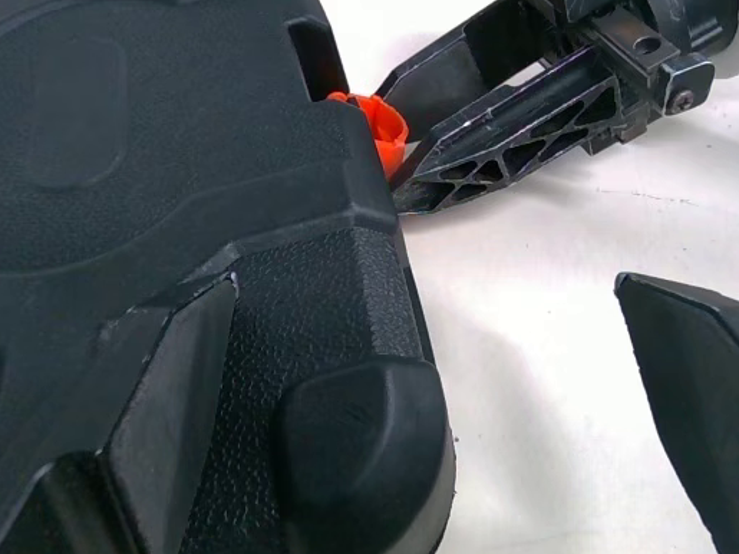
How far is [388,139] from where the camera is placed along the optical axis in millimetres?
161

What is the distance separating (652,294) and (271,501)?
67mm

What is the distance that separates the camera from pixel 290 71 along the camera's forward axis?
13.8cm

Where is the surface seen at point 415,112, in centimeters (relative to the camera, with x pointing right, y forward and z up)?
(1.5, 18.5, 5.4)

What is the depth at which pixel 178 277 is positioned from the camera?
11.0 cm

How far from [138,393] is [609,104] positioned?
0.143 m

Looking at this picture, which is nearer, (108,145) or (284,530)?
(284,530)

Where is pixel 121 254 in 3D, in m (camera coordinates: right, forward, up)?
(-0.050, 0.114, 0.004)

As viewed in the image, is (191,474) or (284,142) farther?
(284,142)

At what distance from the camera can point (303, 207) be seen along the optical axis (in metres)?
0.114

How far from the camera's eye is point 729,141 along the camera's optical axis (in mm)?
186

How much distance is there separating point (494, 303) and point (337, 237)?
6.5 cm

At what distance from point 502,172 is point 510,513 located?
8.9 cm

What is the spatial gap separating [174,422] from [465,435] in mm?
85

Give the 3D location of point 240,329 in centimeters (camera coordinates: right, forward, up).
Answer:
(-2.3, 10.1, -0.9)

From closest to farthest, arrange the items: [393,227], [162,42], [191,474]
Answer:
1. [191,474]
2. [393,227]
3. [162,42]

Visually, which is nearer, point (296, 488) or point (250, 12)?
point (296, 488)

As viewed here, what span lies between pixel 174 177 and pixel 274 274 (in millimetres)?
37

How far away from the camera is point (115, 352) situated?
71 millimetres

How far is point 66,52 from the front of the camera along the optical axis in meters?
0.152

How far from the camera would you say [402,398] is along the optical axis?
0.088 metres

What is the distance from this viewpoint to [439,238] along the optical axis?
170 mm

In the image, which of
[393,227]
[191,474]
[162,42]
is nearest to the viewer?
[191,474]
